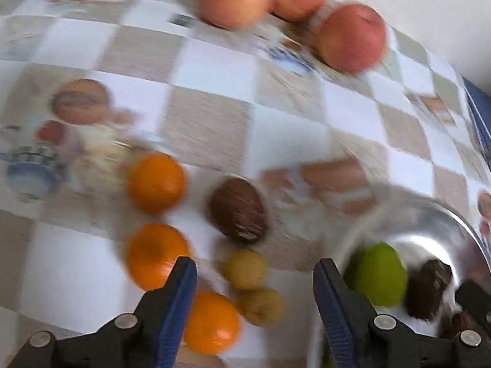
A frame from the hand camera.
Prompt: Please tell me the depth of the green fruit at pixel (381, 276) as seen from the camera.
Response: Approximately 184 mm.

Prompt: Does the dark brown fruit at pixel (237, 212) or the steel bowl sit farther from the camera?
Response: The steel bowl sits farther back.

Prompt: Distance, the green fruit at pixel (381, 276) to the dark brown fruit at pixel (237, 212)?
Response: Just about 107 mm.

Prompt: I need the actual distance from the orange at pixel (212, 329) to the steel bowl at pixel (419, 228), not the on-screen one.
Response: It's about 194 mm.

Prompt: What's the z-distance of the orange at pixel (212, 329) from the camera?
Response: Roughly 143 mm.

